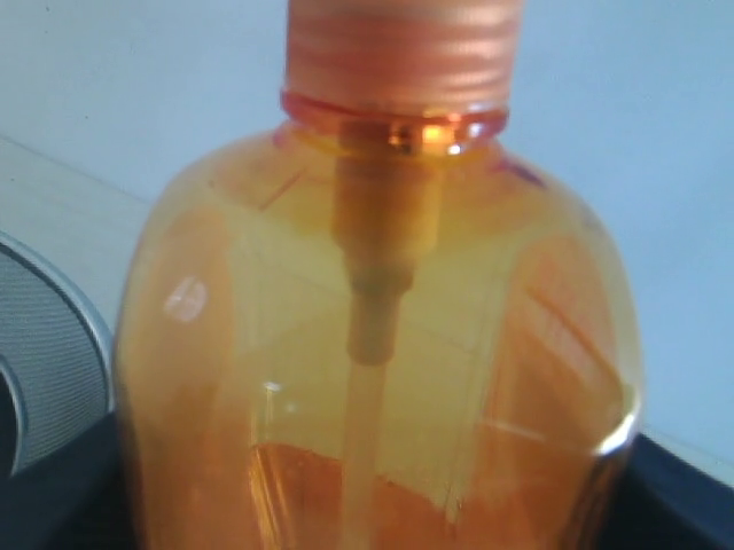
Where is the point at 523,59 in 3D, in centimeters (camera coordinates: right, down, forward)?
(10.5, -12.8, 37.9)

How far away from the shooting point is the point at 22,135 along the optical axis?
43.7 centimetres

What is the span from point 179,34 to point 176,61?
0.72 inches

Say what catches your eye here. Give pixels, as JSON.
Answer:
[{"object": "bottle", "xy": [380, 285]}]

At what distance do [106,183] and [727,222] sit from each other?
47.1cm

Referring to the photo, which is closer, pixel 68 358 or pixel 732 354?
pixel 68 358

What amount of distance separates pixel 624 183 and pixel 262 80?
0.271 meters

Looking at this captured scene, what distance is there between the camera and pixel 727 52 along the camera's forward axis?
1.193ft

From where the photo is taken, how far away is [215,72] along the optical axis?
404mm

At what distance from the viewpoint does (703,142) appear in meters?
0.393

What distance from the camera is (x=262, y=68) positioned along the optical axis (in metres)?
0.400

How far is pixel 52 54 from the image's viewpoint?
40.8 cm

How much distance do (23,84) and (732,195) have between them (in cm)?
52.1

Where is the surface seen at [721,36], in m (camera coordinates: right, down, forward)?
(0.225, -0.135, 0.360)

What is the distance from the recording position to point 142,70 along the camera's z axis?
408mm

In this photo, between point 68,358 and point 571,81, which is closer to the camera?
point 68,358

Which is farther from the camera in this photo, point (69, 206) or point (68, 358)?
point (69, 206)

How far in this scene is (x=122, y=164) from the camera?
0.440m
